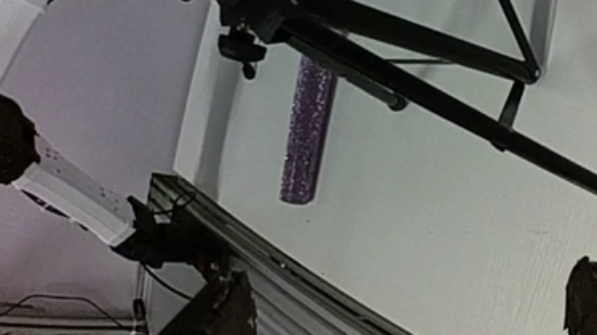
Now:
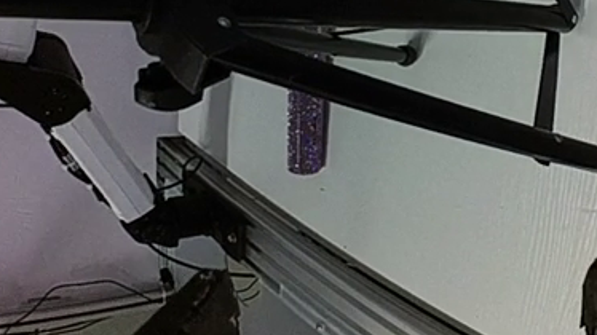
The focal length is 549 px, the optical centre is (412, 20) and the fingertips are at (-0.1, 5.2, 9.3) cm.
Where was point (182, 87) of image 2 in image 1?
[259, 40]
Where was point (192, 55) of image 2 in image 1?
[272, 15]
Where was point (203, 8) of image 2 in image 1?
out of view
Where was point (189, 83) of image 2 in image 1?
[265, 37]
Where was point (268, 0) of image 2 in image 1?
[317, 3]
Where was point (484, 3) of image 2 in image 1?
[470, 46]
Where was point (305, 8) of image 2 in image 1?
[340, 17]
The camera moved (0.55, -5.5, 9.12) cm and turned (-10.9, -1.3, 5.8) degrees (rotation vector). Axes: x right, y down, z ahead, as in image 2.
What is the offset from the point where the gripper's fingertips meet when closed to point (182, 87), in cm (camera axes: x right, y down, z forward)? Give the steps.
Same point in image 1: (259, 40)
Lens distortion: large, but it has little effect on this depth
With the camera's turn undone = (259, 40) rotated by (10.9, 1.3, -5.8) degrees = (269, -50)
Shift in y = -50 − 87 = -137 px
Pixels from centre = -50 − 20 = -70 px
Depth = (focal length × move down − pixels from centre × move ahead) / shift = (549 × (-5.5) − (-70) × 9.12) / (-137) = (-3019.5 − (-638.4)) / (-137) = -2381.1 / (-137) = 17.4 cm
Right of the camera ≈ -7.8 cm
Down from the camera ≈ 2.3 cm
From the fingertips = (right, down, depth) − fingertips = (-7.8, 2.3, 17.4) − (-0.1, 5.2, 9.3) = (-7.7, -2.9, 8.1) cm
Would closing now pinch that exact spot? no
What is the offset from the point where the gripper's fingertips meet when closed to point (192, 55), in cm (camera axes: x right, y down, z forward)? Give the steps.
Same point in image 1: (272, 15)
Lens distortion: large, but it has little effect on this depth
With the camera's turn undone = (272, 15) rotated by (10.9, 1.3, -5.8) degrees = (278, -77)
Shift in y = -77 − 55 = -132 px
Pixels from centre = -77 − 20 = -97 px
Depth = (focal length × move down − pixels from centre × move ahead) / shift = (549 × (-5.5) − (-97) × 9.12) / (-132) = (-3019.5 − (-884.64)) / (-132) = -2134.86 / (-132) = 16.2 cm
Right of the camera ≈ -6.9 cm
Down from the camera ≈ 1.1 cm
From the fingertips = (right, down, depth) − fingertips = (-6.9, 1.1, 16.2) − (-0.1, 5.2, 9.3) = (-6.8, -4.1, 6.9) cm
Would closing now pinch that exact spot? no
